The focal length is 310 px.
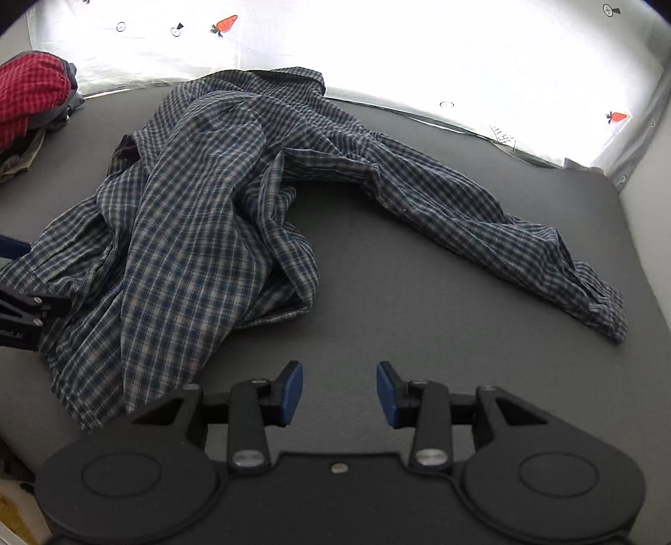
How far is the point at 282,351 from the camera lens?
0.24m

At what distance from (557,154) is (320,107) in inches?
21.32

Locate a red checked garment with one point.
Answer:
(29, 97)

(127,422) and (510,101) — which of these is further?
(510,101)

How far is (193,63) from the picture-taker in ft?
1.60

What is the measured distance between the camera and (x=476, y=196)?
1.126ft

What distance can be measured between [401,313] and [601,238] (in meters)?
0.49

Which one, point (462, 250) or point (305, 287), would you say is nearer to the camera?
point (305, 287)

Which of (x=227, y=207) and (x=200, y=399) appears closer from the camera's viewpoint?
(x=200, y=399)

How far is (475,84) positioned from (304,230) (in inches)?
17.54

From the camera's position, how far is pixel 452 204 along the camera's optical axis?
1.159 feet

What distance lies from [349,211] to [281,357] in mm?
189

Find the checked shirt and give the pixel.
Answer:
(201, 218)

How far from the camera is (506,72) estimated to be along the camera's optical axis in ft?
1.35

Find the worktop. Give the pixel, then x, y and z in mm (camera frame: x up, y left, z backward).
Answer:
(419, 327), at (-35, -69, -271)

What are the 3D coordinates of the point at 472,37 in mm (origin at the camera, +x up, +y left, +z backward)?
(426, -221, -368)

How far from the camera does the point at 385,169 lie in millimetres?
366

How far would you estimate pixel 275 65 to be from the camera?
18.94 inches

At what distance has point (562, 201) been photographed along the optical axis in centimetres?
49.0

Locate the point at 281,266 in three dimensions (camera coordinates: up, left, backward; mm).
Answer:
(16, 47, -237)
